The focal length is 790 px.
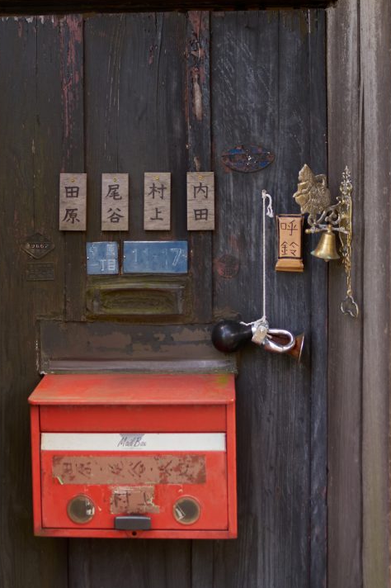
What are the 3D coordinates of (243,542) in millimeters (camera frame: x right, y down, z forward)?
(161, 843, 2777)

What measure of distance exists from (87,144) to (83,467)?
1.03 metres

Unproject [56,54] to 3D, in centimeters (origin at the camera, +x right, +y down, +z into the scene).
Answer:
(-46, -78, 251)

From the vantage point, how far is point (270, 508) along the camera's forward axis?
2.77 m

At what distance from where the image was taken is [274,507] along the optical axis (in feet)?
9.09

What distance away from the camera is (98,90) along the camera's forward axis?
2.54m

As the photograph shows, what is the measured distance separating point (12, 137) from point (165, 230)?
592 mm

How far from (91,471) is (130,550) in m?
0.45

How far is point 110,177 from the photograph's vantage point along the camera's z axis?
2.55 m

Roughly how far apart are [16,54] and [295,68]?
3.03 feet

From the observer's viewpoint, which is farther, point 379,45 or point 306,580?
point 306,580

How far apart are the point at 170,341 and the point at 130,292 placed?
21cm

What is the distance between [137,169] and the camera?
258cm

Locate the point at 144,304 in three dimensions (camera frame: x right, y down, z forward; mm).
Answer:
(-169, 33, 2624)

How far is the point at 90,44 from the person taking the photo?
2518 millimetres

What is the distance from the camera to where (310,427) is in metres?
2.75

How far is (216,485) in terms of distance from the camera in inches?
98.4

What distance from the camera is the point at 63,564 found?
2754mm

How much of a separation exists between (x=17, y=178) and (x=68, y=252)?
0.97 feet
